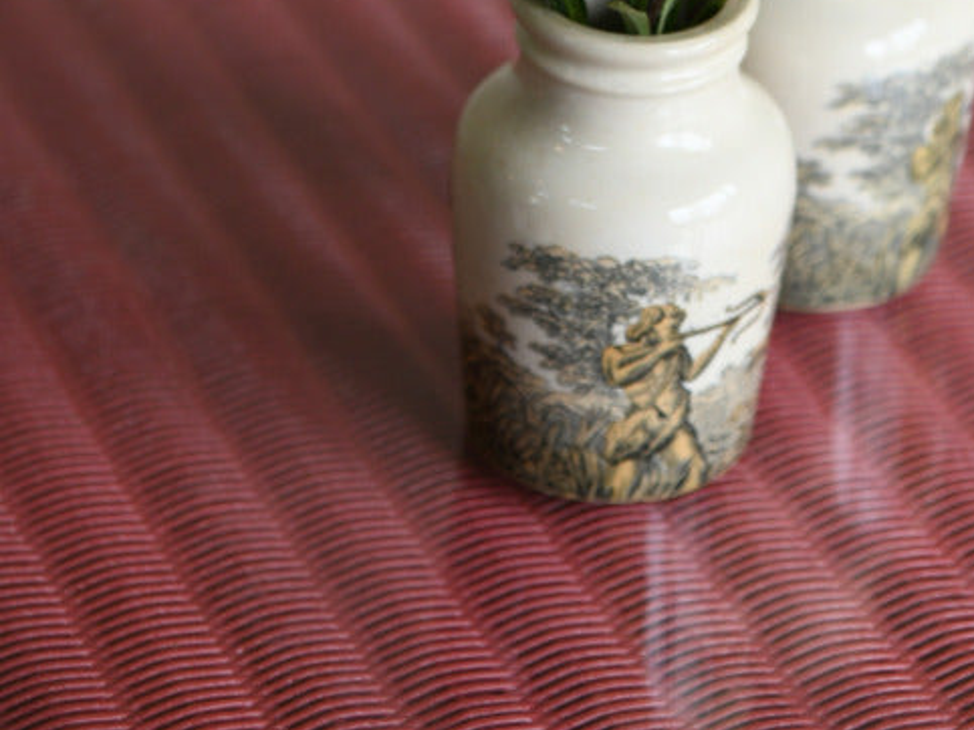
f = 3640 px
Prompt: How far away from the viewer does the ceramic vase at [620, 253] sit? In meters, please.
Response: 0.73

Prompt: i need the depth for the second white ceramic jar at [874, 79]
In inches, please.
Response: 31

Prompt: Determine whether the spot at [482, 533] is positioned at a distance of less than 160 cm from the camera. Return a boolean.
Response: True

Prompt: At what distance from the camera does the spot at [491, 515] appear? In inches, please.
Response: 31

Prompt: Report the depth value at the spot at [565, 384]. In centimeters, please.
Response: 76

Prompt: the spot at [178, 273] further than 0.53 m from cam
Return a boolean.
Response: True

